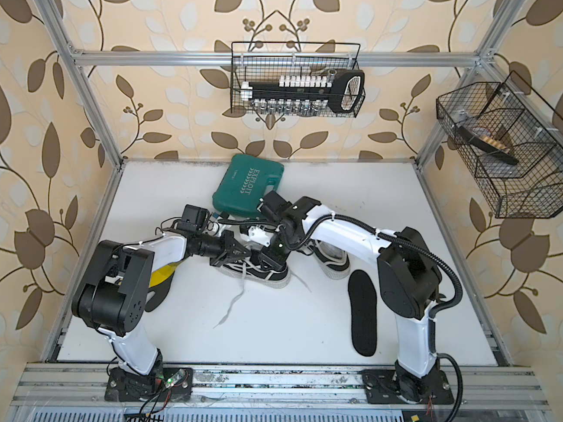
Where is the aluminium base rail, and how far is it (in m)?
(50, 396), 0.737 m
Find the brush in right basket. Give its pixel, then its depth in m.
(481, 136), 0.761 m
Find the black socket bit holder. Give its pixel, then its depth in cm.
(344, 91), 85.3 cm
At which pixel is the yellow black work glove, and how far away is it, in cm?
(160, 281), 89.8 cm
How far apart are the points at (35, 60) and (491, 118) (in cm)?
121.4
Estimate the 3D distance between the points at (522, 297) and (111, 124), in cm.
133.9
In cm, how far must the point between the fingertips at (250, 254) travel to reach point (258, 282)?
8.4
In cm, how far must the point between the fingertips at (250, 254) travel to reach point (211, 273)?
13.5
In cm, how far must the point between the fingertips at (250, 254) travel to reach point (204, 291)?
17.4
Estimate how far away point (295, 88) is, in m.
0.840
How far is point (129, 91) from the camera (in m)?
1.040
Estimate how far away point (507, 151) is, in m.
0.778
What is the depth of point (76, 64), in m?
0.942
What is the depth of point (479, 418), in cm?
71.3
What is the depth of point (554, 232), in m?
0.727
